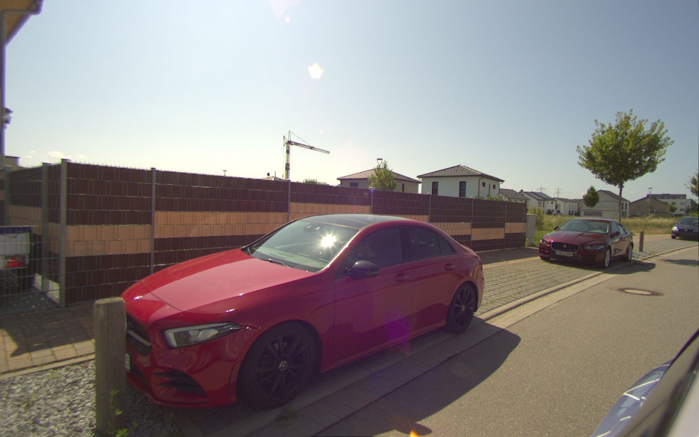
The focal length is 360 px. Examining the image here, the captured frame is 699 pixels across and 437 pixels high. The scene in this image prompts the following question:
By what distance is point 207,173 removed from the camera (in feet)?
19.9

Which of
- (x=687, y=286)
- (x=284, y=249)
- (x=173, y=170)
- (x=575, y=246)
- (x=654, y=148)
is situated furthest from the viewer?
(x=654, y=148)

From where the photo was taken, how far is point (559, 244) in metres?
11.2

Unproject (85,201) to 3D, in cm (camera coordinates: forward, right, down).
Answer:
(485, -348, -17)

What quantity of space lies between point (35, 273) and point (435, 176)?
2106 inches

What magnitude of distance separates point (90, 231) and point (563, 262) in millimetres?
11810

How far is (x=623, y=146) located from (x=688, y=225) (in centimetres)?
1437

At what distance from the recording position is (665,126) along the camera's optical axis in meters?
13.7

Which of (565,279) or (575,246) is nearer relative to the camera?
(565,279)

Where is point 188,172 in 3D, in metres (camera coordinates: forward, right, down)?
(5.82, -2.52, -0.65)

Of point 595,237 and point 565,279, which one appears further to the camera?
point 595,237

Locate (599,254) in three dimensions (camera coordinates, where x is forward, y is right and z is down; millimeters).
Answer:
(10407, 7339, 1097)

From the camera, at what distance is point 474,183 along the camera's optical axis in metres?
51.4

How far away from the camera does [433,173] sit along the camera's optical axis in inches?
2163

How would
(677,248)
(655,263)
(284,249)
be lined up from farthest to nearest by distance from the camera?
(677,248), (655,263), (284,249)

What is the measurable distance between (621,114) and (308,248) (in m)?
16.0

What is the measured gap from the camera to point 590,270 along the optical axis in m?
9.86

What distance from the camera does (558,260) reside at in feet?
36.8

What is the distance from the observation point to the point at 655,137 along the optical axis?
1382cm

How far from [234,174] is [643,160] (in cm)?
1597

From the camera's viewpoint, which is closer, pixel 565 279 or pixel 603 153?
pixel 565 279

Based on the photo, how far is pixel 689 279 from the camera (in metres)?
8.83

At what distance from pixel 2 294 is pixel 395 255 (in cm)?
535
